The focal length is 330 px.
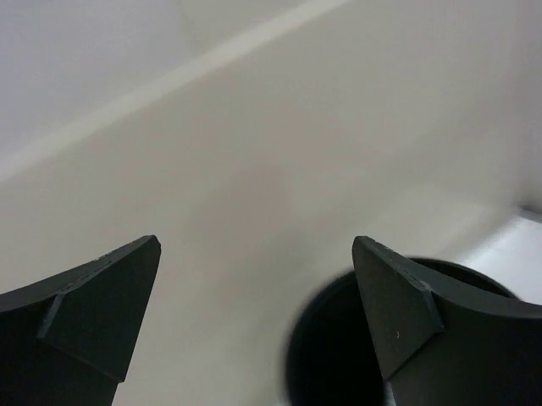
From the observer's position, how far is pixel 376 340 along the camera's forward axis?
123 millimetres

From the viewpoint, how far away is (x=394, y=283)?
107 millimetres

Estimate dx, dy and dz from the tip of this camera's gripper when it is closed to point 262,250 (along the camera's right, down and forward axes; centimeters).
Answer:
(-0.9, 4.6, 32.7)

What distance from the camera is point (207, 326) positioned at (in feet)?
1.569

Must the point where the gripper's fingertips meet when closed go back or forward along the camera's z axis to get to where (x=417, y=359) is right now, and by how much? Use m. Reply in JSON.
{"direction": "back", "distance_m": 0.058}

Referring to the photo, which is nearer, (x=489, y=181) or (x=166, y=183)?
(x=166, y=183)

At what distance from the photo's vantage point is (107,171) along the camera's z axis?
352 mm

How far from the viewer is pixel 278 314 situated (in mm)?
528

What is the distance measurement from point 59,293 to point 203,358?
18.32 inches

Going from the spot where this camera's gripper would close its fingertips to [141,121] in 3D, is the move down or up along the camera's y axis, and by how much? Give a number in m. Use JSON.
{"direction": "up", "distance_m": 0.108}

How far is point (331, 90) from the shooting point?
1.439 feet

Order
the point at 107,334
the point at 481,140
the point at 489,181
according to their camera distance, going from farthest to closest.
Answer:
the point at 489,181 → the point at 481,140 → the point at 107,334

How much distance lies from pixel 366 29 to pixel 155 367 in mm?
542

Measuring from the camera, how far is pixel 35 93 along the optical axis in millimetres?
303

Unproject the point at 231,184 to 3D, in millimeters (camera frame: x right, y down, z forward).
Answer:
(-53, -29, 423)

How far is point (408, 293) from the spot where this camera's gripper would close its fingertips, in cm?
7.0

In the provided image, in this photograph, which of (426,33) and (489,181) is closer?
(426,33)

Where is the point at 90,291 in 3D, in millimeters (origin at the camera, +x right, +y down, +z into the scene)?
(-49, 22, 87)

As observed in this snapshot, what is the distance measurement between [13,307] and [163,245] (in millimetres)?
355

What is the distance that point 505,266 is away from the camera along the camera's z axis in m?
0.638

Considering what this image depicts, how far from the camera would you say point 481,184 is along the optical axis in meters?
0.655

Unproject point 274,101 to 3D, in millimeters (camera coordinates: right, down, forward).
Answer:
(2, -131, 407)

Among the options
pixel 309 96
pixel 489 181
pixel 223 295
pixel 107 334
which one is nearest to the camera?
pixel 107 334

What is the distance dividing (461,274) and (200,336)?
351mm

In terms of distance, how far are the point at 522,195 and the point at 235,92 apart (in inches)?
27.79

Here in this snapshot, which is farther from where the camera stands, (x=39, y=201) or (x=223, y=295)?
(x=223, y=295)

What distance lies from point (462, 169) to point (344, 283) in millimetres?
378
